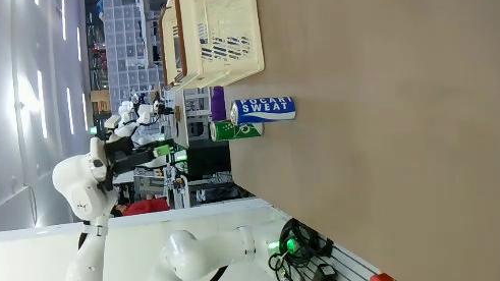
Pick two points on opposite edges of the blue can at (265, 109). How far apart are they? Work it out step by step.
Real size ≈ 13.7 cm
Edges: (230, 112), (295, 107)
Size in the image = √((295 - 230)² + (112 - 107)²) = 65 px
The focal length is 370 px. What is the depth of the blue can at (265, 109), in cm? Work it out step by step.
Distance from the camera = focal length · real size / size in the image = 370 · 13.7 / 65 = 78.0 cm
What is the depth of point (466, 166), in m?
0.337
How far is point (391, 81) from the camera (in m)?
0.444
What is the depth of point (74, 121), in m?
6.128
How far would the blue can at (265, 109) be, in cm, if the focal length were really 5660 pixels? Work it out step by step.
Distance from the camera = focal length · real size / size in the image = 5660 · 13.7 / 65 = 1193.0 cm
